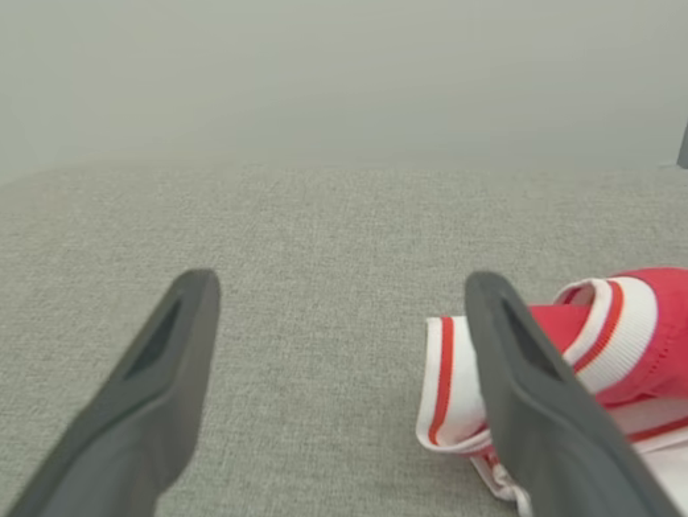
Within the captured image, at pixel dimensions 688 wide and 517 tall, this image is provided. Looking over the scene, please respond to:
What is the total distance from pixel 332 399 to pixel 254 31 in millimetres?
581

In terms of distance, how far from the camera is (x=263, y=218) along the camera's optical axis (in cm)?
38.8

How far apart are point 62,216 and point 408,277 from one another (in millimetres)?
232

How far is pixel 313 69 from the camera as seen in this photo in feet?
2.445

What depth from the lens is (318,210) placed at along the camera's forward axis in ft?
1.296

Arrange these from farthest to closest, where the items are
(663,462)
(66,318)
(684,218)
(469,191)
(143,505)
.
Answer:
(469,191)
(684,218)
(66,318)
(663,462)
(143,505)

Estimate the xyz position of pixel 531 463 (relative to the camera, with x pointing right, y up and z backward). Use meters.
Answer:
(0.023, -0.025, -0.079)

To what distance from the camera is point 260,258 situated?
1.131ft

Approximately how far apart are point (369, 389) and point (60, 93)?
72.1 cm

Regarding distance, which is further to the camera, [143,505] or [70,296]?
[70,296]

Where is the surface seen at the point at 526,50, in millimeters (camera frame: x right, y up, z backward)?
(197, 225, -692)

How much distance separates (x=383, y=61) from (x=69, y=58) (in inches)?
15.15

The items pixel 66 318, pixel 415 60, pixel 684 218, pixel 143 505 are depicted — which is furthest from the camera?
pixel 415 60

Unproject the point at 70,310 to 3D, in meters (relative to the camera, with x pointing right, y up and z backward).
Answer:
(-0.132, -0.025, -0.316)

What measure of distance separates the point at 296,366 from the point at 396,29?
0.532 meters

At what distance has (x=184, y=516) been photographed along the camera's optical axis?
0.704 feet

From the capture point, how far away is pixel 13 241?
0.389 m

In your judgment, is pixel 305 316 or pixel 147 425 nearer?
pixel 147 425

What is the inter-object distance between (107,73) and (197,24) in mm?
137

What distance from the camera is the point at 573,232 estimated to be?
1.163ft

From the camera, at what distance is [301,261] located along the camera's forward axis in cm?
34.0

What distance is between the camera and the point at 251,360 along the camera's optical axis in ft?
0.904

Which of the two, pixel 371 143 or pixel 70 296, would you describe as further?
pixel 371 143
